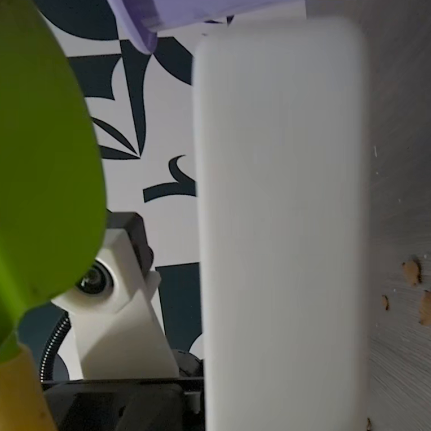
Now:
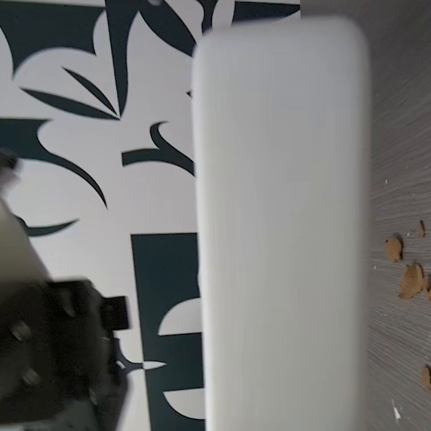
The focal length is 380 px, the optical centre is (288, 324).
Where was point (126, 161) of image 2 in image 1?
[147, 197]
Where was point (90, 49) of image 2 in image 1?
[109, 95]
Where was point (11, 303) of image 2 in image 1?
moved
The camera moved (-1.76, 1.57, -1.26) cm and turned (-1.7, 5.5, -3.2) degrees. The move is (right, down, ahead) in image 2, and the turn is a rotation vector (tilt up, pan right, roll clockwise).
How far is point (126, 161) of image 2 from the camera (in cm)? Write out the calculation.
In image 1: (147, 197)
Lens distortion: small, but non-square pixels can throw off triangulation
Depth ~ 59.8 cm
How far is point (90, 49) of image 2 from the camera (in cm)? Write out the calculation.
In image 1: (109, 95)
Lens distortion: small, but non-square pixels can throw off triangulation
Depth ~ 56.5 cm
